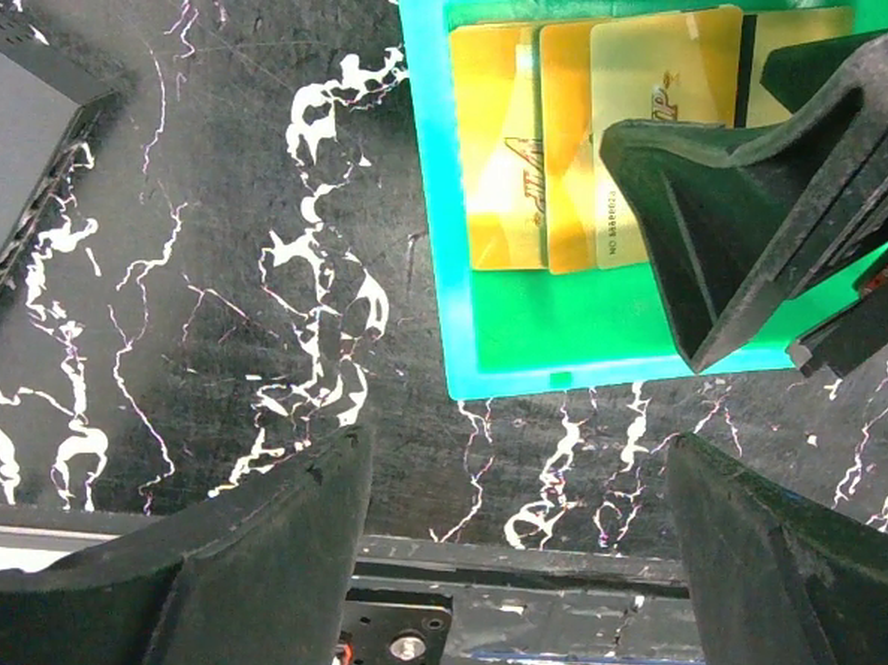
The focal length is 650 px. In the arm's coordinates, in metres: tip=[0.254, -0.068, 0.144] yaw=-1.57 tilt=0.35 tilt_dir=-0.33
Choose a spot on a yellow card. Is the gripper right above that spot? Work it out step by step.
Yellow card: at (492, 48)
Spot straight below the gripper: (488, 276)
Gap right in the picture ≈ 0.004 m
Gap up in the picture ≈ 0.072 m
Picture right, in the arm's axes = (cos(yaw), sin(yaw)) = (cos(-1.57), sin(-1.57)) = (0.001, -1.000)
Picture up, in the arm's axes = (-sin(yaw), cos(yaw)) = (1.000, 0.001)
Move = gap right × picture right + gap up × picture up = 0.004 × (0.001, -1.000) + 0.072 × (1.000, 0.001) = (0.072, -0.004) m
Target = tip + move = (0.254, -0.068) + (0.072, -0.004) = (0.326, -0.072) m
Distance to move = √(0.072² + (-0.004)²) = 0.072 m
Lined up (within 0.02 m)? 0.072 ≥ 0.02, so no
